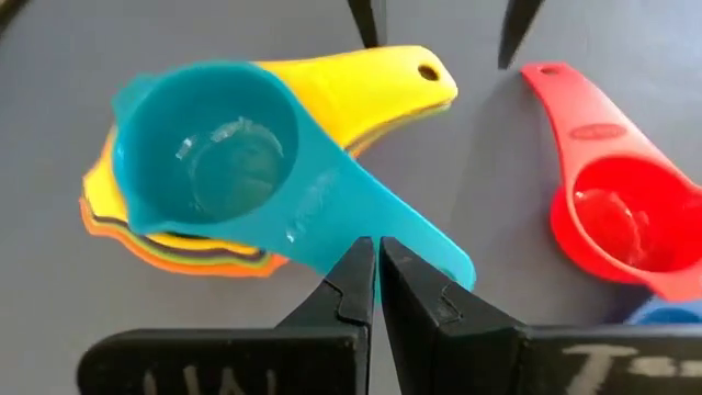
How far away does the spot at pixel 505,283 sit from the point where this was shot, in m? That's 0.172 meters.
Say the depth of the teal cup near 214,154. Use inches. It's 5.7 inches away.
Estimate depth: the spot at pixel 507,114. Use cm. Somewhere near 20.3 centimeters.
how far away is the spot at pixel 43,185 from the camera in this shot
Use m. Roughly 0.186 meters from the viewpoint.
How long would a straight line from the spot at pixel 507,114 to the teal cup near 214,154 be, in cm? About 15.8 centimeters apart.
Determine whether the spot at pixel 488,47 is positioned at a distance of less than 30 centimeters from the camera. Yes.
